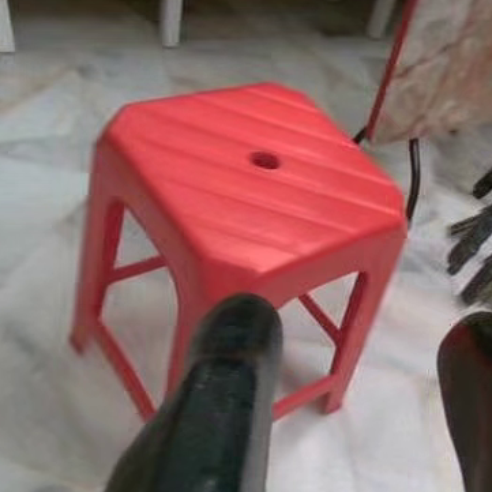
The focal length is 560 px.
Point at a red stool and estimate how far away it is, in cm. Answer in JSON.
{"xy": [248, 191], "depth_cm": 56.6}
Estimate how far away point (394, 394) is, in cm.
100.0
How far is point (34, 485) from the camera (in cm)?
74.8
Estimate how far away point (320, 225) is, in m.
0.56
